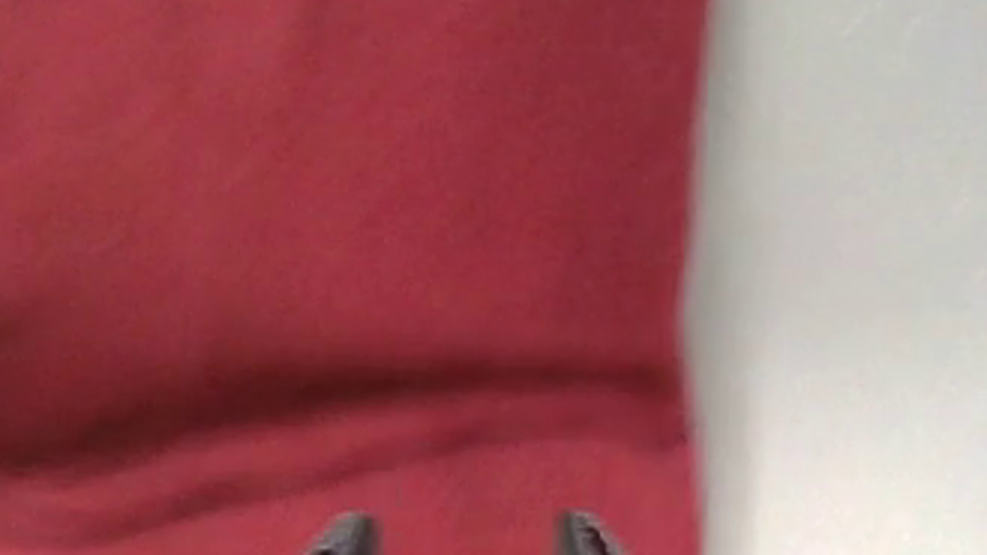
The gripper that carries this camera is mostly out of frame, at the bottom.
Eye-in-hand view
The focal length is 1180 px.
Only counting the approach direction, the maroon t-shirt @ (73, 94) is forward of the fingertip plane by 6.5 centimeters.
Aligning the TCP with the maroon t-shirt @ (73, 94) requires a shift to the left.
